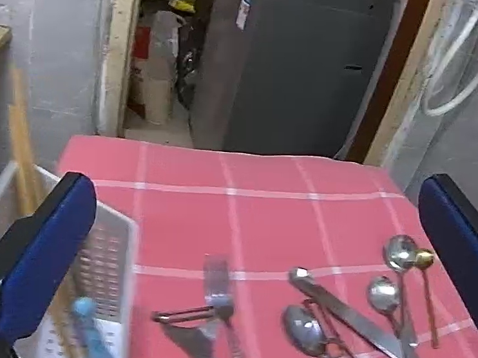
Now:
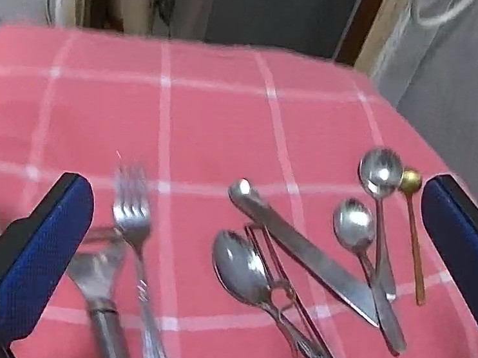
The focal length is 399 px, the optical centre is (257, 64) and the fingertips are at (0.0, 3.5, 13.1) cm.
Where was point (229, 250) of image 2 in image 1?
[296, 319]
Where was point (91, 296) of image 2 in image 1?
out of view
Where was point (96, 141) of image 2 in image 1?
[183, 243]
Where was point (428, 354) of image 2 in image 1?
out of view
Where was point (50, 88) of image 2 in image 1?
[138, 200]
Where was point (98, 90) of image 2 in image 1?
[178, 201]
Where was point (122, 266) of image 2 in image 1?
[218, 335]
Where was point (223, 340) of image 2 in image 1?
out of view
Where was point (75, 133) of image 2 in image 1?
[164, 237]
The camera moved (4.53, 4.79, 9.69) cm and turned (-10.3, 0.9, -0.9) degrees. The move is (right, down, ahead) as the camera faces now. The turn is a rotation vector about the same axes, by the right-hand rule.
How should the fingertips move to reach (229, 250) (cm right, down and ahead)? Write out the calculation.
Same point in image 1: (296, 319)
Lens distortion: too large to triangulate
Depth: about 24.2 cm
Right of the camera: about -1.8 cm
Down from the camera: about 12.3 cm
Offset = (right, down, depth) - fingertips = (-1.8, 12.3, 24.2) - (0.0, 3.5, 13.1) = (-1.8, 8.8, 11.1) cm
If I closed now, would that point be between the fingertips? no
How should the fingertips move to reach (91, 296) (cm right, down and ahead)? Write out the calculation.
Same point in image 1: out of view, so can't triangulate
Depth: about 19.4 cm
Right of the camera: about -9.9 cm
Down from the camera: about 13.9 cm
Offset = (right, down, depth) - fingertips = (-9.9, 13.9, 19.4) - (0.0, 3.5, 13.1) = (-9.9, 10.4, 6.3) cm
If I closed now, would that point be between the fingertips? no
